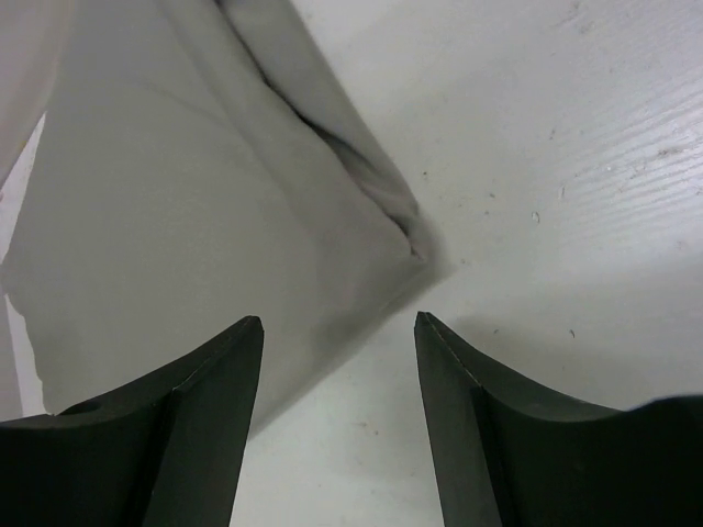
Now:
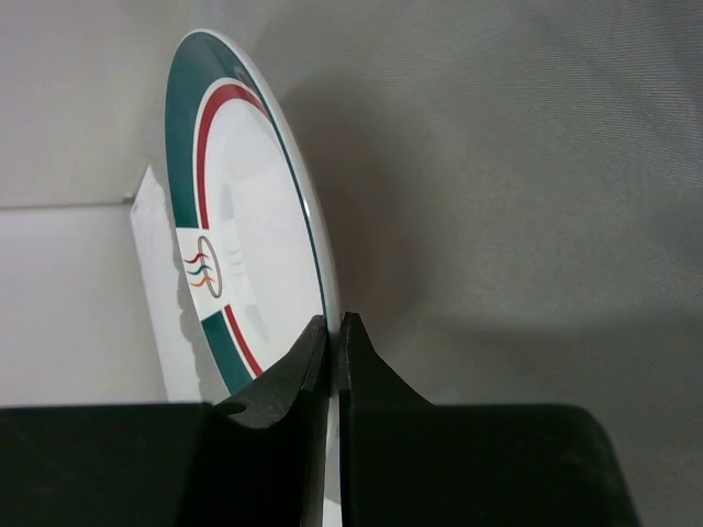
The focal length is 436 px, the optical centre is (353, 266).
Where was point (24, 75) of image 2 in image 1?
out of view
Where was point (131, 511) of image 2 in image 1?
on the gripper
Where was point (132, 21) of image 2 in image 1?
out of view
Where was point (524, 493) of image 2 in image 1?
on the gripper
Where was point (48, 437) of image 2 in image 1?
on the gripper
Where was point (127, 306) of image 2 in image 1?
out of view
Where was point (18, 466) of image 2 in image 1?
on the gripper
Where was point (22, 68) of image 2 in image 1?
out of view
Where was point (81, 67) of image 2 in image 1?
out of view
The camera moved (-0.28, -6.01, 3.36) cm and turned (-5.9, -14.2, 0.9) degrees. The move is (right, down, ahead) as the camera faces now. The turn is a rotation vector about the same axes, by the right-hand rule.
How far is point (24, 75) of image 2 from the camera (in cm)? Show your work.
Match in image 1: out of view, so can't triangulate
Depth ~ 37.9 cm
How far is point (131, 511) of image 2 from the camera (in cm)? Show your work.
Match in image 1: it moves with the camera, so can't triangulate
Depth ~ 2.9 cm
